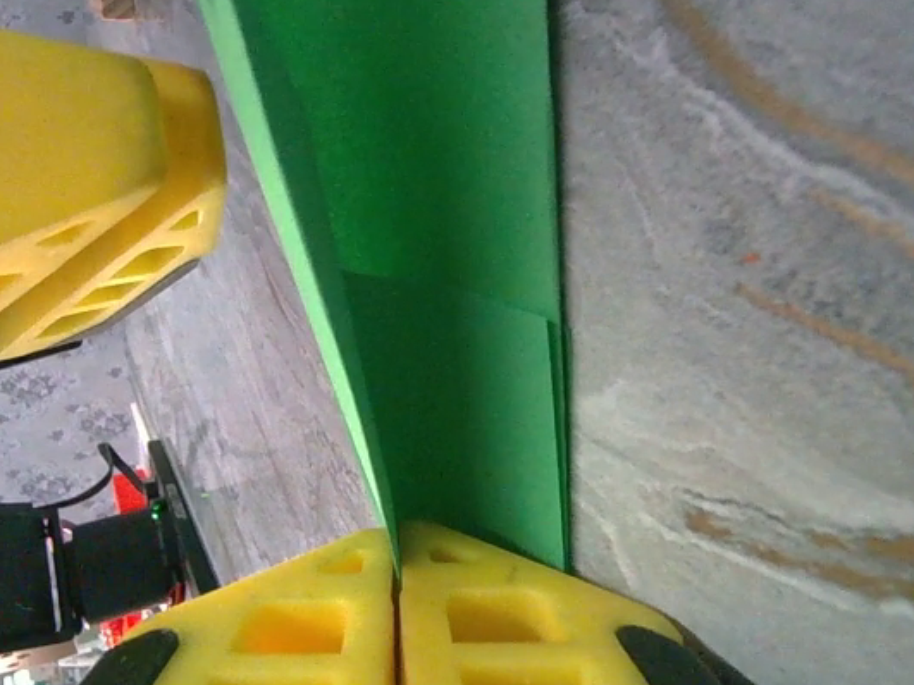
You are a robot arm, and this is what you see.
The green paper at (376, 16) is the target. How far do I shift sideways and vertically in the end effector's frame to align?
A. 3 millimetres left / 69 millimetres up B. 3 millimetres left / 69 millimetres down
A.
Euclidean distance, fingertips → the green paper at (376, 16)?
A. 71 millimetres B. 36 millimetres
A.
